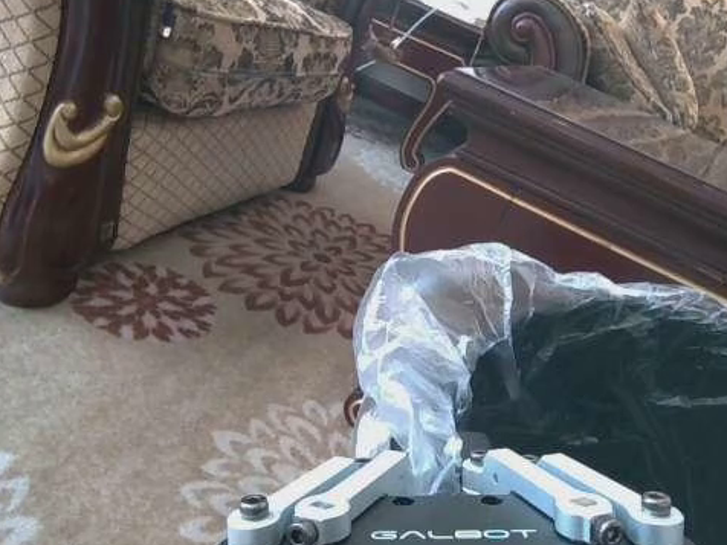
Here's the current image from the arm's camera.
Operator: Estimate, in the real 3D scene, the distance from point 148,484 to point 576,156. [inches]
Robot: That's roughly 23.0 inches.
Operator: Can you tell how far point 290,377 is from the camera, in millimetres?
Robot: Somewhere near 916 millimetres.
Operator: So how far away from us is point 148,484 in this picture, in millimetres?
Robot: Depth: 675 millimetres.
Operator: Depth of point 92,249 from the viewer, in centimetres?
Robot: Point 92,249 sits about 90.1 centimetres away.
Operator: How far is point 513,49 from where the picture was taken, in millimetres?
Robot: It's 1726 millimetres away.
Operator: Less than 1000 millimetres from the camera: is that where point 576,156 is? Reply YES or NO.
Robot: YES
